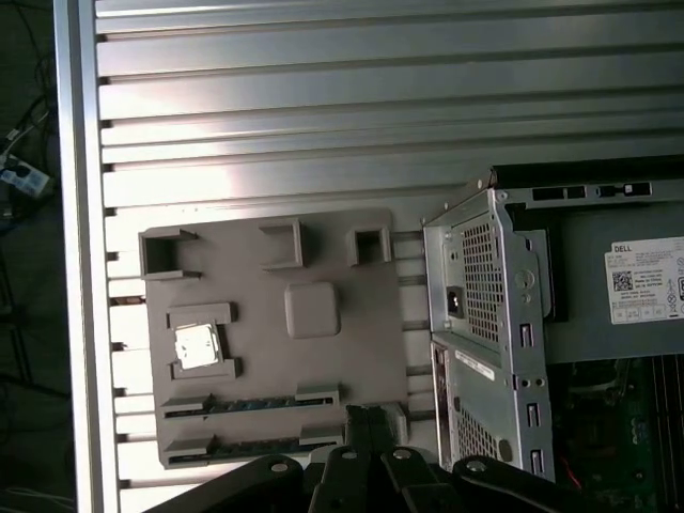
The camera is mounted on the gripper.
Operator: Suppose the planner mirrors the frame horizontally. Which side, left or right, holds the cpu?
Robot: right
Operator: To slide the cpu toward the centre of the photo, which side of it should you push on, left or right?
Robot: left
